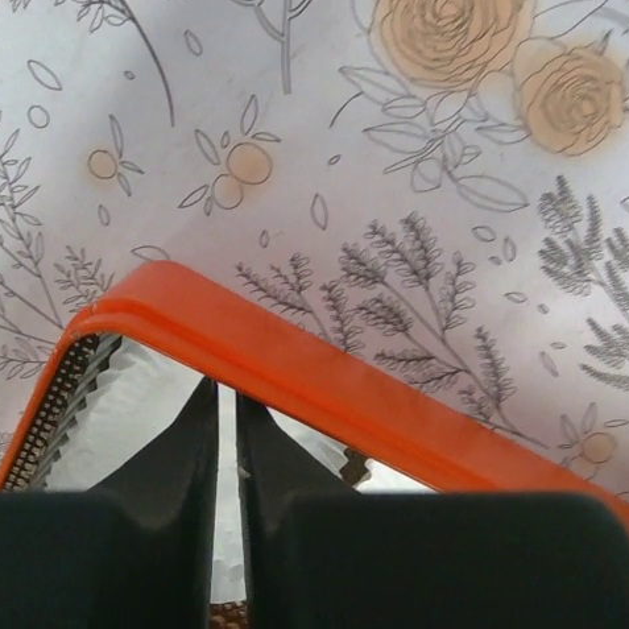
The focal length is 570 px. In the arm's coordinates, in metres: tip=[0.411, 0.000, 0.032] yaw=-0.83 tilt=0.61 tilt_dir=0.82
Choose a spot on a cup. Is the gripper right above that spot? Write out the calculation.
Cup: at (136, 405)
Spot straight below the gripper: (235, 356)
Error right in the image ≈ -0.031 m
Error up in the image ≈ -0.018 m
Image right, in the arm's axes = (cos(yaw), sin(yaw)) = (cos(-0.83), sin(-0.83)) = (0.675, -0.738)
Image up, in the arm's axes = (-sin(yaw), cos(yaw)) = (0.738, 0.675)
Move = error right × image right + error up × image up = -0.031 × (0.675, -0.738) + (-0.018) × (0.738, 0.675) = (-0.034, 0.011) m
New position = tip + move = (0.411, 0.000) + (-0.034, 0.011) = (0.377, 0.011) m
Distance to move = √((-0.034)² + 0.011²) = 0.036 m
Lined up (within 0.02 m)? 0.036 ≥ 0.02, so no
